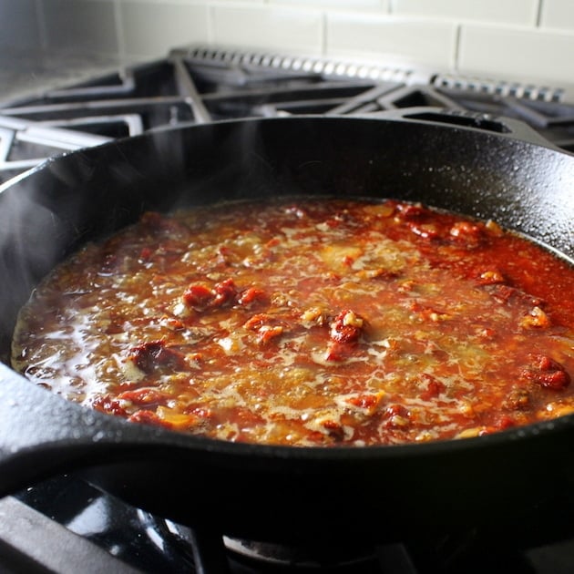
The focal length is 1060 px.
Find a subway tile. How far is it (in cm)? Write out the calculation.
Position in the image: (391, 39)
Endpoints: (326, 32), (455, 45)
Size in the image = √((455 − 326)² + (45 − 32)²) = 130 px
Actual size ≈ 14.5 cm
Depth = focal length × actual size / size in the image = 1060 × 14.5 / 130 = 118.2 cm
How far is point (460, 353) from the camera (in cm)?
77.4
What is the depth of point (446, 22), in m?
1.144
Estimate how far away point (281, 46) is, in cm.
128.0
